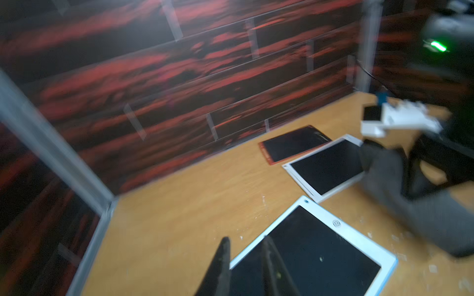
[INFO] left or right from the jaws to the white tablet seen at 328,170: right
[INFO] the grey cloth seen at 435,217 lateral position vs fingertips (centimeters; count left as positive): -25.1
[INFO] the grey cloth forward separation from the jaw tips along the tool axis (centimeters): 9.1
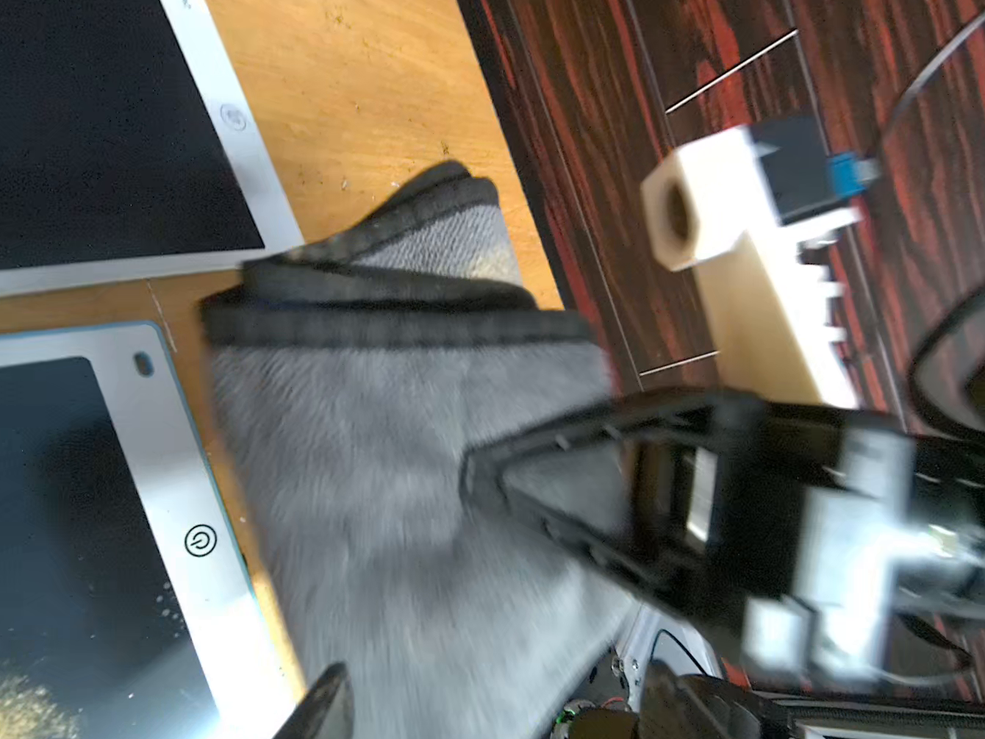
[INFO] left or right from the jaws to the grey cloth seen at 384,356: left
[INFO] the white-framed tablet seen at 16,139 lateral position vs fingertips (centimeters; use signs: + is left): 18.5
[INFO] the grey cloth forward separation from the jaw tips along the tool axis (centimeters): 6.7
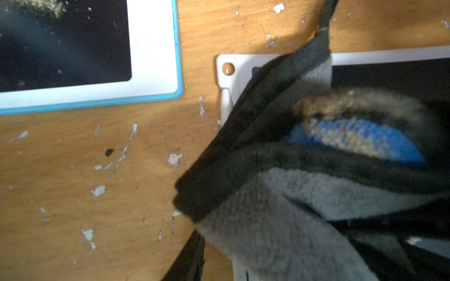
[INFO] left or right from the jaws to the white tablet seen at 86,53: left
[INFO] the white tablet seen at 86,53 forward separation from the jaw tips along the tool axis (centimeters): 4.4
